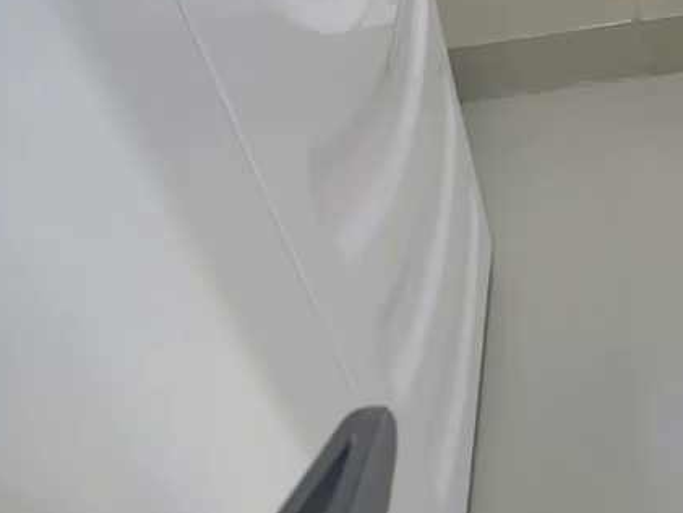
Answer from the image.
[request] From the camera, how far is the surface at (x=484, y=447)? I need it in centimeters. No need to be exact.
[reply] 54
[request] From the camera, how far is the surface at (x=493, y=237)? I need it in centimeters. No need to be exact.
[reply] 74
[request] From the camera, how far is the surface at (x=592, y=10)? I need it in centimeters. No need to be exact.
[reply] 88
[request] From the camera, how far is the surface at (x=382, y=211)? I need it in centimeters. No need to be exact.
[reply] 41
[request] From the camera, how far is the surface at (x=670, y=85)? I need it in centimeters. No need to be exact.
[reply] 88
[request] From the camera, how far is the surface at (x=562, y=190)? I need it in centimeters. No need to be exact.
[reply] 77
